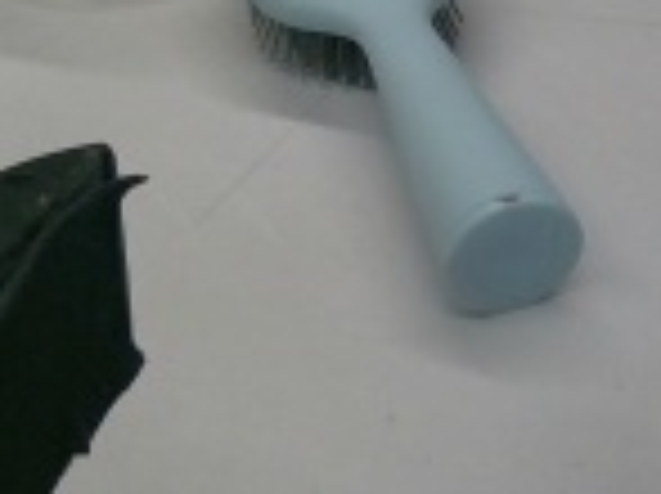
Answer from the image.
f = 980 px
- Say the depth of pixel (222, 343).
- About 22.0 centimetres
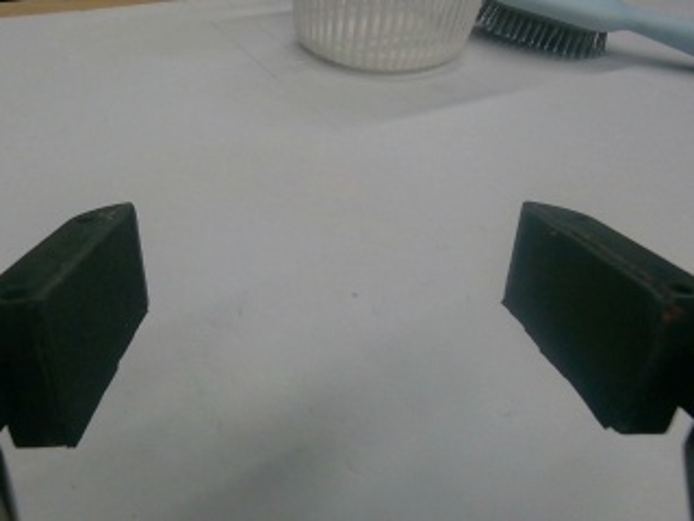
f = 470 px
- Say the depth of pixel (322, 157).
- About 23.4 centimetres
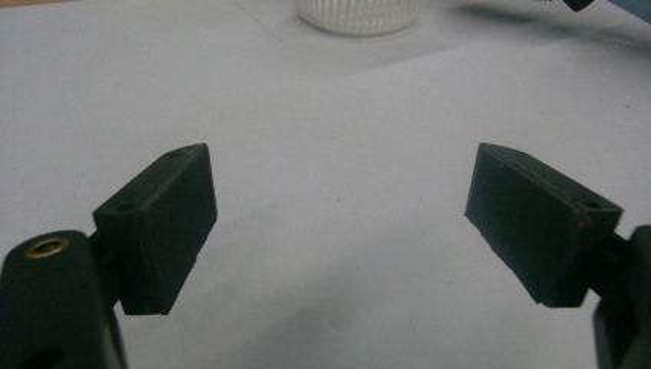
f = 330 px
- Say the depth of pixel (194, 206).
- About 9.1 centimetres
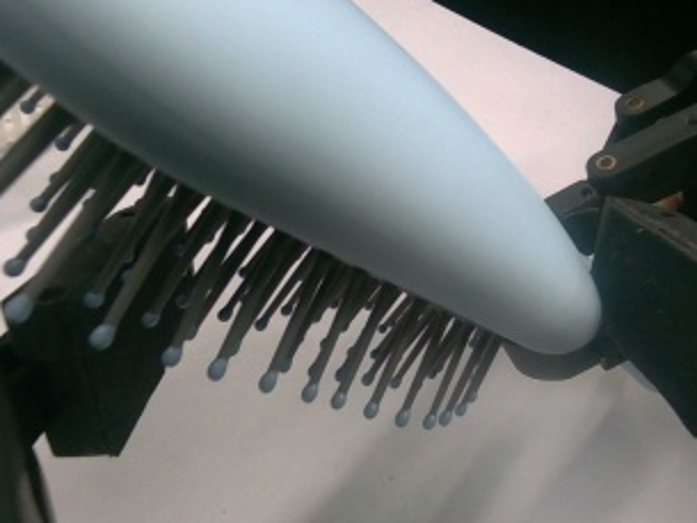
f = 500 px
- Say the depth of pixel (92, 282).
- About 7.2 centimetres
